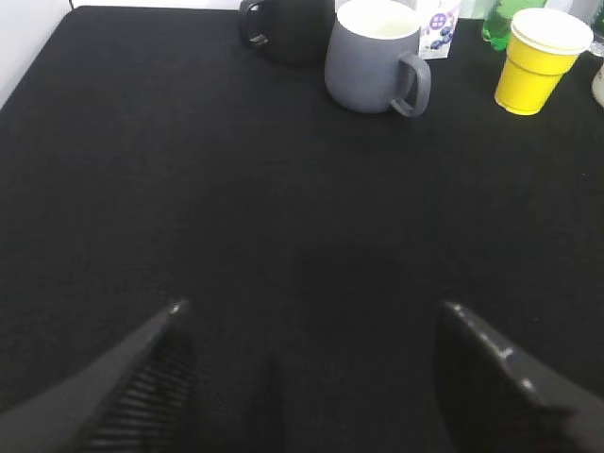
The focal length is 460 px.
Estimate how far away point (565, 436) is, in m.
0.064
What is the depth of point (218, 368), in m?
0.283
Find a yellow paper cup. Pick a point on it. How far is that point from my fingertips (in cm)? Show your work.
Where the fingertips would meet: at (310, 333), depth ~ 12.0 cm
Yellow paper cup: at (548, 40), depth ~ 42.5 cm
Ahead = object depth - fingertip depth = 42.5 - 12.0 = 30.5 cm
Right of the fingertips ~ 22.1 cm
Down from the fingertips ~ -18.7 cm
Distance = sqrt(ahead**2 + right**2 + down**2) = sqrt(30.5**2 + 22.1**2 + (-18.7)**2) = 42.1 cm
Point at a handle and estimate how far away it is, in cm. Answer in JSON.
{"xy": [410, 58], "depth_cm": 41.4}
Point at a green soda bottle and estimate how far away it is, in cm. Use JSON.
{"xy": [495, 28], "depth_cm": 55.8}
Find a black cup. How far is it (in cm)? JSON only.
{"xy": [294, 27], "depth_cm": 48.1}
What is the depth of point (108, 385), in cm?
7.9
